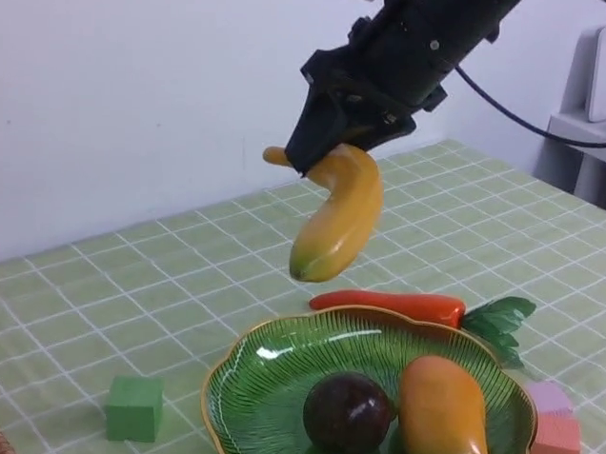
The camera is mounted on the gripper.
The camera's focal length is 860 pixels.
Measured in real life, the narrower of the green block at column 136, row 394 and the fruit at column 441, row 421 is the green block.
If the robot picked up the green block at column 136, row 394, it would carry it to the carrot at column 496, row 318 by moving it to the right in the frame.
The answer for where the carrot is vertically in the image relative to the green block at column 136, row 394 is up.
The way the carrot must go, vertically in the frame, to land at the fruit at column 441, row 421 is down.
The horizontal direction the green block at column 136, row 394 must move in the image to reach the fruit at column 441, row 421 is right.
